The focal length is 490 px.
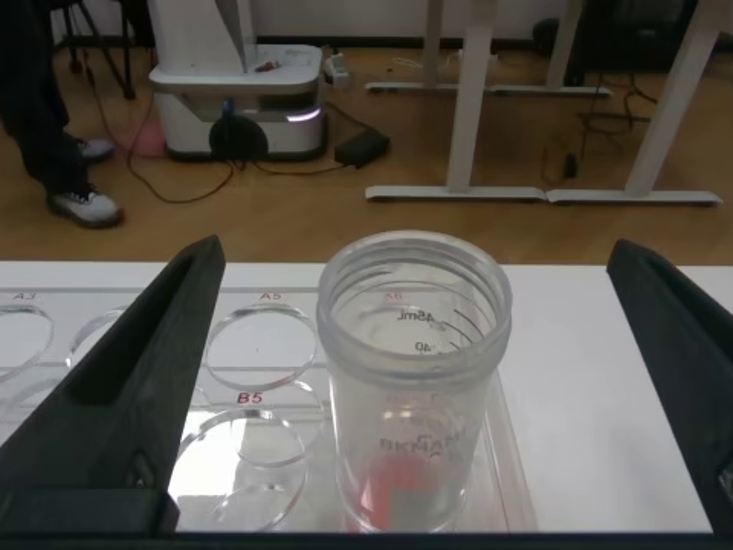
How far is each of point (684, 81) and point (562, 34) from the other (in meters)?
0.98

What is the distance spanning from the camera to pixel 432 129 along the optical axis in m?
2.03

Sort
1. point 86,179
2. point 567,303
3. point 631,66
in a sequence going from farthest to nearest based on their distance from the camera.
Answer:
point 631,66 > point 86,179 > point 567,303

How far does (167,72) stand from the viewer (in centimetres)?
164.9

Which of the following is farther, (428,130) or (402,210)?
(428,130)

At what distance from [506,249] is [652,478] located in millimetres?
1296

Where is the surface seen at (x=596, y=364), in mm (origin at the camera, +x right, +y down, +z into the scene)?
(100, 39, 212)

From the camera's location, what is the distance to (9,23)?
128.3 centimetres

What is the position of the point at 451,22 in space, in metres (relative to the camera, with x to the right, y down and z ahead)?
(0.498, -1.480, 2.861)

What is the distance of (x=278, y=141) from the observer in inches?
68.92

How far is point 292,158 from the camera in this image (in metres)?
1.80

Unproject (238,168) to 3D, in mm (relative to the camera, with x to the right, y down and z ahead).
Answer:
(-453, -378, 1766)

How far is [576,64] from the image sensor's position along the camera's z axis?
2.39 m

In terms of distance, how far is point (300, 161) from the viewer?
1808 millimetres

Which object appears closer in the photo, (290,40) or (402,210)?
(402,210)

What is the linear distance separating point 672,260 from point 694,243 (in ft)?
0.42

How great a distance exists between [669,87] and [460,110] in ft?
1.96

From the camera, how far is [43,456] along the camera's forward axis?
0.08 metres

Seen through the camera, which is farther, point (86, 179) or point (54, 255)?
point (86, 179)

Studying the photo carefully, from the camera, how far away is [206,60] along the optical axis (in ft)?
5.37

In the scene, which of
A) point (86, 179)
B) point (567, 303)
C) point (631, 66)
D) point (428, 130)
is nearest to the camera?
point (567, 303)

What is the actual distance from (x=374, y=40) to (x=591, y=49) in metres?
1.20

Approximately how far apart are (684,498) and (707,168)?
6.773ft
